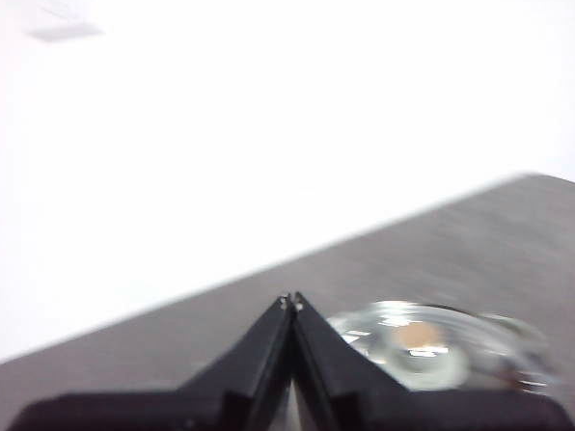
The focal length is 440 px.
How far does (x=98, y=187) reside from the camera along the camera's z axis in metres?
0.730

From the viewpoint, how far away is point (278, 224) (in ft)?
2.916

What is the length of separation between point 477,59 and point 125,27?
0.714m

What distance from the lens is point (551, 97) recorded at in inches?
42.37

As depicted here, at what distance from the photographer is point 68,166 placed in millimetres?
701

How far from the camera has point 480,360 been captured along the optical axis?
17.89 inches

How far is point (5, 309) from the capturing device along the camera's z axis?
72.6 cm

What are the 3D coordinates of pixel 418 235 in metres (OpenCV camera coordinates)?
(0.273, 0.042, 0.911)

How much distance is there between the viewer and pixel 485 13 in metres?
0.925

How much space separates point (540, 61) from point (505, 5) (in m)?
0.179

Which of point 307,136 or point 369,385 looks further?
point 307,136

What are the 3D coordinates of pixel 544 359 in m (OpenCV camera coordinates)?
(0.240, 0.134, 0.408)

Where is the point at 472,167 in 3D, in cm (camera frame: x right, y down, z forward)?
(44.0, -11.5, 104.6)

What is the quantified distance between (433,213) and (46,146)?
77.5cm

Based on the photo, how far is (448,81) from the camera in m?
0.942

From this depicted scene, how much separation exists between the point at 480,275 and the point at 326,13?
53.7cm

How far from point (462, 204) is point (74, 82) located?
82.1cm

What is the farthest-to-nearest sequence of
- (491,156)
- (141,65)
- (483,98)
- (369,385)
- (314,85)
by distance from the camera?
(491,156), (483,98), (314,85), (141,65), (369,385)

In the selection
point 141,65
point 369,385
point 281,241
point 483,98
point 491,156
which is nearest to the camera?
point 369,385

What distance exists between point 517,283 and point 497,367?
0.322 m

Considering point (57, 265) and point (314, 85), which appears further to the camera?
point (314, 85)

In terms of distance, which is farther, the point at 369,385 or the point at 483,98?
the point at 483,98

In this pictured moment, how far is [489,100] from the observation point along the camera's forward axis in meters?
1.001
